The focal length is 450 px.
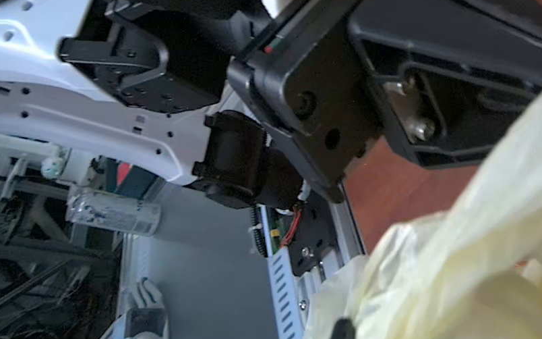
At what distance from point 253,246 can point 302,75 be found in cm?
52.5

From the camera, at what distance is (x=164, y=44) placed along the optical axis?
0.24m

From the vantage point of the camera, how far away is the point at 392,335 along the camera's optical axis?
83 millimetres

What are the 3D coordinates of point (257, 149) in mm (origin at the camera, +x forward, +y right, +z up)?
(506, -12, 23)

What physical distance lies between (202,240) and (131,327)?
0.14m

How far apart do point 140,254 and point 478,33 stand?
0.92m

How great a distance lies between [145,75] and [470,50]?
0.629ft

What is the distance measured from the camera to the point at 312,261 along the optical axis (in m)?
0.52

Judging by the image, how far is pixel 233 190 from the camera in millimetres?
501

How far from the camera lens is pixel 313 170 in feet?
0.52

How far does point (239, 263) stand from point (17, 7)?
433 millimetres

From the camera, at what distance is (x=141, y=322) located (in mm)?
771

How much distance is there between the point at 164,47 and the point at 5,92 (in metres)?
0.22

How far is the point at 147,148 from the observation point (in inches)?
18.11

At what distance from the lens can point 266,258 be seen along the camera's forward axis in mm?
607

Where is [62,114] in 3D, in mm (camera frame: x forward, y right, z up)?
(423, -170, 48)

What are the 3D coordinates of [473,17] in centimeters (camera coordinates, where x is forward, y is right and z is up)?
(10.9, 5.3, 3.7)

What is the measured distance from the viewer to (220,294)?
2.231ft
